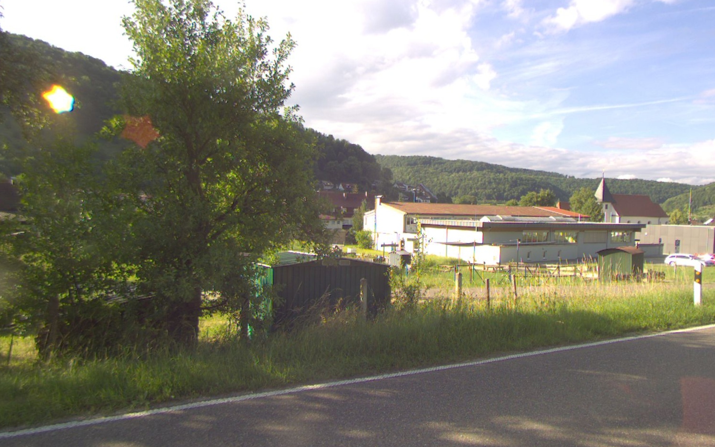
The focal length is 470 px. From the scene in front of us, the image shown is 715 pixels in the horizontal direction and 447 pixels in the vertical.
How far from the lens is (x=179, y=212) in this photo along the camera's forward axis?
236 inches

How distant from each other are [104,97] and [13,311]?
2999mm

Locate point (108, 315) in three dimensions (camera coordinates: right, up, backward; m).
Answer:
(-4.00, -1.41, -7.45)

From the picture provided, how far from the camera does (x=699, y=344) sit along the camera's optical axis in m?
6.70

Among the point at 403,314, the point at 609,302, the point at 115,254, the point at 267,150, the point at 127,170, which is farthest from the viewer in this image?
the point at 609,302

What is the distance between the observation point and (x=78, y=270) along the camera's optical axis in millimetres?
6489

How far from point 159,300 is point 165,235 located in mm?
871

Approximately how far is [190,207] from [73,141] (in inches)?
93.8

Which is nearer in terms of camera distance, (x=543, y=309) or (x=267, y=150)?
(x=267, y=150)

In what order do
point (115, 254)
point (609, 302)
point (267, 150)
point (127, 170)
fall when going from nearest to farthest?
point (115, 254) → point (127, 170) → point (267, 150) → point (609, 302)

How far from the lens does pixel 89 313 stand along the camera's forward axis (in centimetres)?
623

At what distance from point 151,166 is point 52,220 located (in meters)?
1.45

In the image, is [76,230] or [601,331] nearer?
[76,230]

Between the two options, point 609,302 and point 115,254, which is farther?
point 609,302

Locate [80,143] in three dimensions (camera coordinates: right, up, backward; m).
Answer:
(-4.09, 1.13, -6.93)

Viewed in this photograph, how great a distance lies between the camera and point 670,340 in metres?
6.86

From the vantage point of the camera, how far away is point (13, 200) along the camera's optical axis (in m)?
5.84

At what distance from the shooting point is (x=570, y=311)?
308 inches

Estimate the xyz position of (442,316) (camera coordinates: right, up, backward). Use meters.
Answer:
(1.26, -1.33, -6.91)

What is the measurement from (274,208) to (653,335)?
603 cm

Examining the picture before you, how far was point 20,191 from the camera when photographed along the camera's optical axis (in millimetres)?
6287

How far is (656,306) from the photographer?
899 centimetres

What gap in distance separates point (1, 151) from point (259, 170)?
3500 mm
